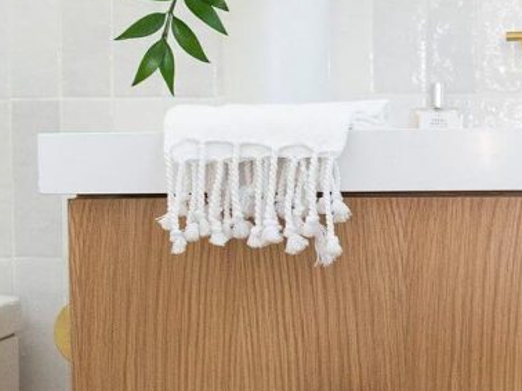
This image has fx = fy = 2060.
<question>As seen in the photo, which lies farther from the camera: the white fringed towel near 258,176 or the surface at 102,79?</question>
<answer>The surface at 102,79 is deeper.</answer>
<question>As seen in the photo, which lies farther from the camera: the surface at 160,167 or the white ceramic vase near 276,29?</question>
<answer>The white ceramic vase near 276,29 is deeper.</answer>
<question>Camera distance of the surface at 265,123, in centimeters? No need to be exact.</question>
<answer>Looks like 170cm.</answer>
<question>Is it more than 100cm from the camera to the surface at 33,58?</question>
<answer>yes</answer>
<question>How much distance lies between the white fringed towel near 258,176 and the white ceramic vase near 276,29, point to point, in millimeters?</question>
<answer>About 411mm.</answer>
